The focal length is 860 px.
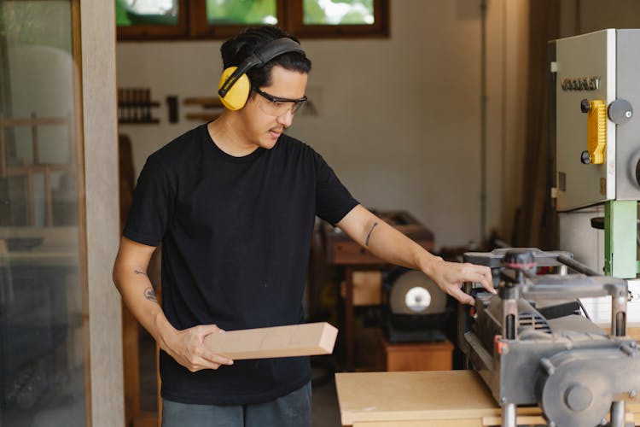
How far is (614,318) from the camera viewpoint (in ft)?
5.61

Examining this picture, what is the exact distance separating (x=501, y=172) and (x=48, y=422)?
436 centimetres

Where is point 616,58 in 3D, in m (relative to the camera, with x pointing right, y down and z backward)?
(0.71, -0.37, -2.07)

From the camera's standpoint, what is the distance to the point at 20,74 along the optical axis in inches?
104

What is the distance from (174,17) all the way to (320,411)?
333 centimetres

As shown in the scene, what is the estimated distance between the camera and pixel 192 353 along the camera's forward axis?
184 centimetres

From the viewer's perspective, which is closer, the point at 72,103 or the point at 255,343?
the point at 255,343

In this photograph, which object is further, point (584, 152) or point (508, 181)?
point (508, 181)

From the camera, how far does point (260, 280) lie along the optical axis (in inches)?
82.0

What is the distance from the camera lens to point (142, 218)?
200 centimetres

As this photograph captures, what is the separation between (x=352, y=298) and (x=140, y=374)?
4.57 feet

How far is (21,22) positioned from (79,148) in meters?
0.46

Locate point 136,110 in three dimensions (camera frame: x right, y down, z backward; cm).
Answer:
(-136, -77, -643)

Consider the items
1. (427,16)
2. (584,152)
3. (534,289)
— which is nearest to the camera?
(534,289)

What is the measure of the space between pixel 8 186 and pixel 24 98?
0.99 ft

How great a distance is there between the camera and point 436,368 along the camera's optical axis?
4062 millimetres

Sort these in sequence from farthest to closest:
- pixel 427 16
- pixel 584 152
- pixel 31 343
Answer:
pixel 427 16, pixel 31 343, pixel 584 152

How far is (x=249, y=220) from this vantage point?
2088 mm

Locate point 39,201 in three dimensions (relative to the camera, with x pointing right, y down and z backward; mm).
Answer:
(-903, -40, -2781)

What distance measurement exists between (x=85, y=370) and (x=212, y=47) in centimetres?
384

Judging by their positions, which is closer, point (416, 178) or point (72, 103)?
point (72, 103)

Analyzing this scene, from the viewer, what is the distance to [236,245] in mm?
2072

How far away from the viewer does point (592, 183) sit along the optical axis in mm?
2170
